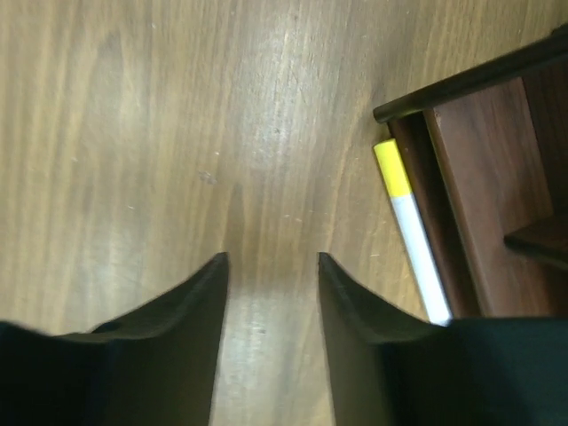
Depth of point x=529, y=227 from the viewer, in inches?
approx. 6.4 in
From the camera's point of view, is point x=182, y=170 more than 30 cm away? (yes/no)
no
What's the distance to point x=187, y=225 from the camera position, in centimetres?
approx. 17.9 cm
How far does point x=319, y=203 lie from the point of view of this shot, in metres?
approx. 0.191 m
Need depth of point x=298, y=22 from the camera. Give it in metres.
approx. 0.178 m
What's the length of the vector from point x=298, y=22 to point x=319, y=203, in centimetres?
approx. 9.4 cm
